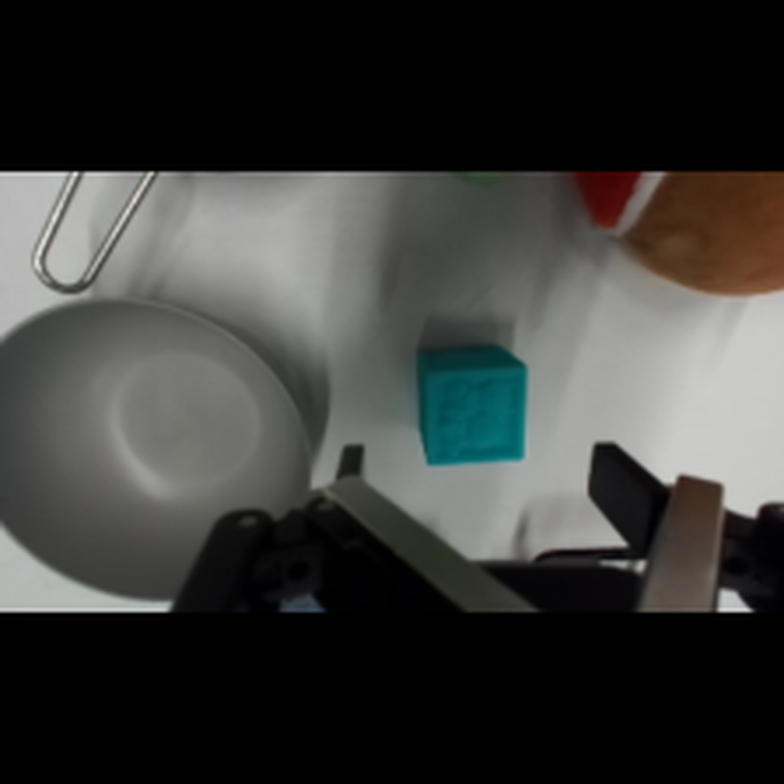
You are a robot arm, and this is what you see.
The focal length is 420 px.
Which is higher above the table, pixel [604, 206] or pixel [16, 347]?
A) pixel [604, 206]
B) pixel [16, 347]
B
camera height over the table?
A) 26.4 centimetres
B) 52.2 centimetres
A
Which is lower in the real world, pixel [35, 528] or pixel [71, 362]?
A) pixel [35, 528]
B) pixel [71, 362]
B
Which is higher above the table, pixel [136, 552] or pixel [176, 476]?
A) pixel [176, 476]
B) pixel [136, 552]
B
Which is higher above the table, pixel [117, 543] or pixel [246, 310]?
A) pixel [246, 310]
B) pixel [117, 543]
B
